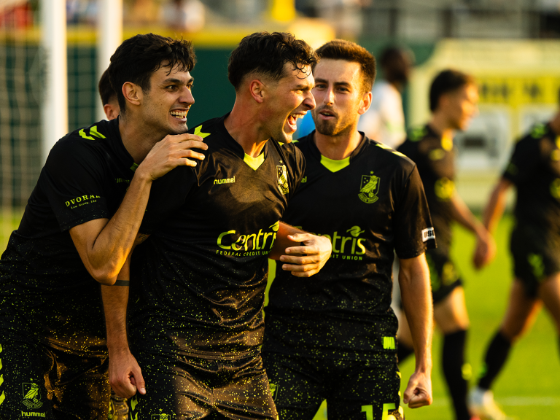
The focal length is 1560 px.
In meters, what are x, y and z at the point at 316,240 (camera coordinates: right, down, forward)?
(0.15, 0.12, 6.30)

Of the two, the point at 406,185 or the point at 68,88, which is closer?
the point at 406,185

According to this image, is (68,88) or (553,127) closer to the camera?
(553,127)

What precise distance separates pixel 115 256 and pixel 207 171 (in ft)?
1.97

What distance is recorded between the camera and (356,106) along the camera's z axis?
23.9 ft

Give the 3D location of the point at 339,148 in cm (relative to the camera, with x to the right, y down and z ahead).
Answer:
(28, -29, 743)

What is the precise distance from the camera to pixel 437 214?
1157 centimetres

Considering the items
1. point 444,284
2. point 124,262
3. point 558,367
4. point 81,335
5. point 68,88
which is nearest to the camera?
point 124,262

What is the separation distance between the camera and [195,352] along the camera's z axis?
596cm

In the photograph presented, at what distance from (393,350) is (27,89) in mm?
21260

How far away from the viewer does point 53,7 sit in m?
13.4

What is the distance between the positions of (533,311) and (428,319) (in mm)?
5331

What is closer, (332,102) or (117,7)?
(332,102)

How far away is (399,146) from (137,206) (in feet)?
21.0

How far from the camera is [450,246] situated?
1150cm

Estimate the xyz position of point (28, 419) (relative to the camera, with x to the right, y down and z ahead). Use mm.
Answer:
(-998, 833, 6202)

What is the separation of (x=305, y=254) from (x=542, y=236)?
6306 millimetres

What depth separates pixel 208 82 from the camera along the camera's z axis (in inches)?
1251

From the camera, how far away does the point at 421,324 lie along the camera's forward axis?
23.4ft

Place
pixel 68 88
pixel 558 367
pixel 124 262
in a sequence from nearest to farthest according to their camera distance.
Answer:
pixel 124 262, pixel 558 367, pixel 68 88

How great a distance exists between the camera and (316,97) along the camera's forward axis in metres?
7.35

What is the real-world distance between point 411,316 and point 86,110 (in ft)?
61.5

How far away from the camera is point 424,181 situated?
1151 centimetres
